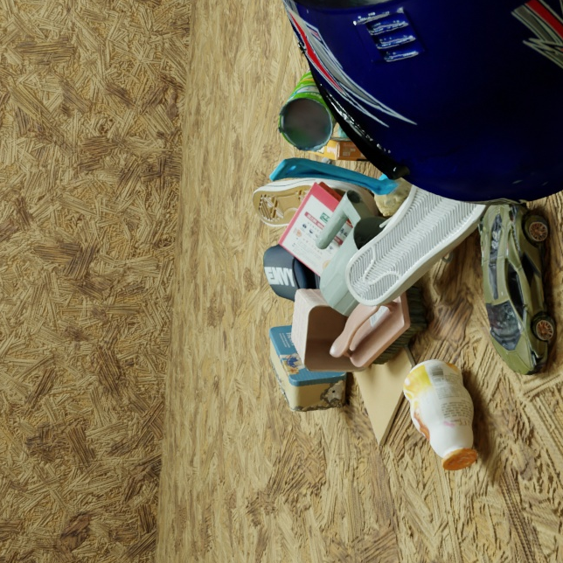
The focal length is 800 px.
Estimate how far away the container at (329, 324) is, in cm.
108.3
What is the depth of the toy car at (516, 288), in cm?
71.1
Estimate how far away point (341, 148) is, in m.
1.076
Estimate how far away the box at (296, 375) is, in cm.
120.1
